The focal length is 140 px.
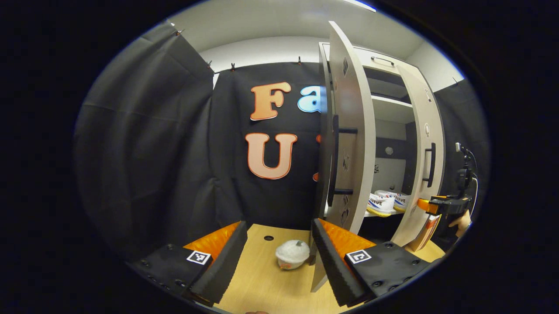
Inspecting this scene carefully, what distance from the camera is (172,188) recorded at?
1.879 ft

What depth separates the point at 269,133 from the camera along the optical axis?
0.90 meters

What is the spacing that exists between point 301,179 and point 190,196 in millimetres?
697

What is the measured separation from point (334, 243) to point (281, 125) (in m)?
0.85

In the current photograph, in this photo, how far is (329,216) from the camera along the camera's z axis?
35.7cm

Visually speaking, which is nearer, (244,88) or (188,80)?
(188,80)

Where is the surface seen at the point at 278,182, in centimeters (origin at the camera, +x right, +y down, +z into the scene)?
(-0.2, 18.1, 89.1)

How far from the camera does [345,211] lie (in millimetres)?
202

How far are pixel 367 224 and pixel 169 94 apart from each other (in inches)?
52.32

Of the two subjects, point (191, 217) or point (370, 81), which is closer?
point (370, 81)

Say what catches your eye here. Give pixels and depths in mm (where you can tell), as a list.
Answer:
- wooden tabletop (261, 288)
- shoe cabinet (393, 109)
- small white lidded cup (291, 254): 385 mm

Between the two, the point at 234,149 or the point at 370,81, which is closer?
the point at 370,81

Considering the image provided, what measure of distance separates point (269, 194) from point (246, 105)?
0.74m

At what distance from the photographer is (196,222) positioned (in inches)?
26.29

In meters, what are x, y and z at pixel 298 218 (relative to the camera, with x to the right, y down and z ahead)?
(0.140, 0.471, 0.880)

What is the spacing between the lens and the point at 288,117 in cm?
87.0

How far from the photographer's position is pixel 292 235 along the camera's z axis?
723 millimetres

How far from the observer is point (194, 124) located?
75.3cm
